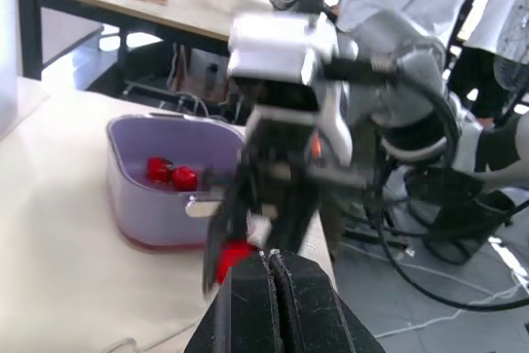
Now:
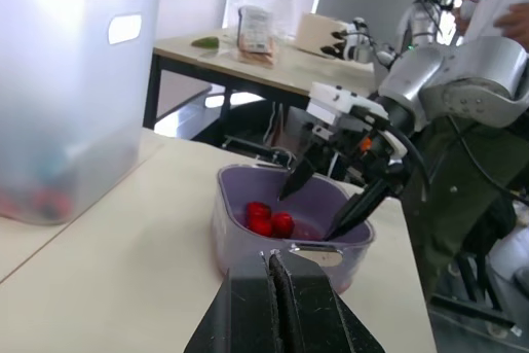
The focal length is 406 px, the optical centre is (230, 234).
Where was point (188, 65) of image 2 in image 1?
[72, 1]
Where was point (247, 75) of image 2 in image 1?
[140, 13]
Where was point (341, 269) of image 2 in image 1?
hidden
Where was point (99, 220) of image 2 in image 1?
out of view
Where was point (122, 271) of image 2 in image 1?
[11, 243]
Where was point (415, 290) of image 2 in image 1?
[317, 229]
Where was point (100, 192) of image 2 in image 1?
out of view
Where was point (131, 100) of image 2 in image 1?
out of view
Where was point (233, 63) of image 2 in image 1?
out of view
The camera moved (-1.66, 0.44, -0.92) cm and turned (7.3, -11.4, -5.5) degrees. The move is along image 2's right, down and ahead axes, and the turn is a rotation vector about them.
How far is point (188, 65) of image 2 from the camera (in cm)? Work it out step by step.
In image 1: (72, 1)
Lens distortion: small
With the camera's turn undone = (72, 1) rotated by (-7.3, 11.4, 5.5) degrees = (184, 66)
Shift in x = 184 - 188 = -4 px, too small to triangulate
Depth by eye ~ 123.5 cm
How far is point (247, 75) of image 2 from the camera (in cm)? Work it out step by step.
In image 1: (140, 13)
Lens distortion: small
With the camera's turn undone = (140, 13) rotated by (-7.3, 11.4, 5.5) degrees = (242, 76)
Shift in x = 242 - 247 = -5 px, too small to triangulate
Depth by eye ~ 120.4 cm
